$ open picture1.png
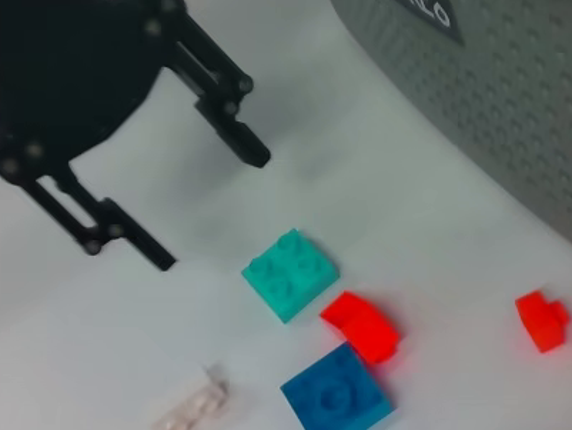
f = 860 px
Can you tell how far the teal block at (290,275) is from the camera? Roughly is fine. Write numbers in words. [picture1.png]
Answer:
Three hundred sixty-nine millimetres
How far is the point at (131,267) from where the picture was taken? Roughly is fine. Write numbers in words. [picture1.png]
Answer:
Four hundred twenty-two millimetres
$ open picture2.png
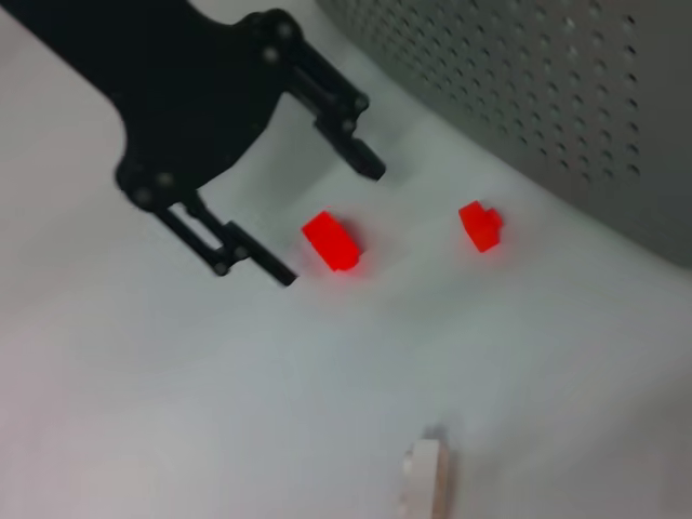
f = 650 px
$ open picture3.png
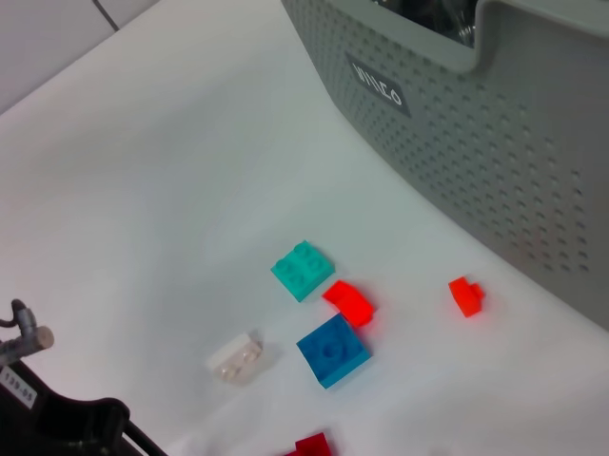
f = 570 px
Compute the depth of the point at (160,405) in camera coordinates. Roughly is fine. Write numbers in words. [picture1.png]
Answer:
Three hundred sixty-nine millimetres
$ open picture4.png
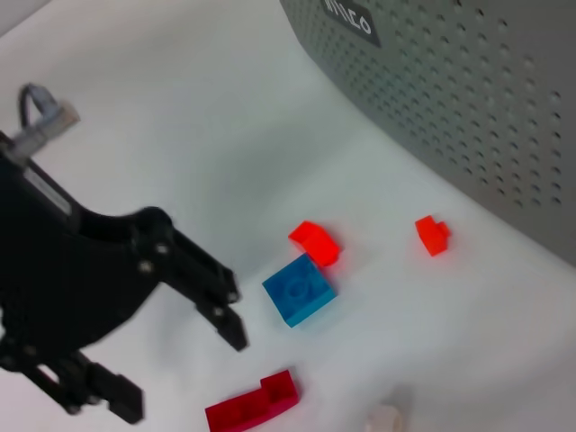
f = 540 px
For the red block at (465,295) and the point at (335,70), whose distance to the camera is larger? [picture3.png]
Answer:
The point at (335,70)
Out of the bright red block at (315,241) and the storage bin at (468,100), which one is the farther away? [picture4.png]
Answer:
The bright red block
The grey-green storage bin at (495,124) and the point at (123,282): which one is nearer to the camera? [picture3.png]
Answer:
The grey-green storage bin at (495,124)
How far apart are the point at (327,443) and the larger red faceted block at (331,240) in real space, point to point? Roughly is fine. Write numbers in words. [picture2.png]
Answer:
Ninety-one millimetres
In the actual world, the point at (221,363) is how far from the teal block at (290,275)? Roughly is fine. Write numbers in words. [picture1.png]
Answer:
Forty-eight millimetres
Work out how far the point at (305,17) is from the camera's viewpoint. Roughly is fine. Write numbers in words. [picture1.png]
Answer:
Four hundred seventy-seven millimetres
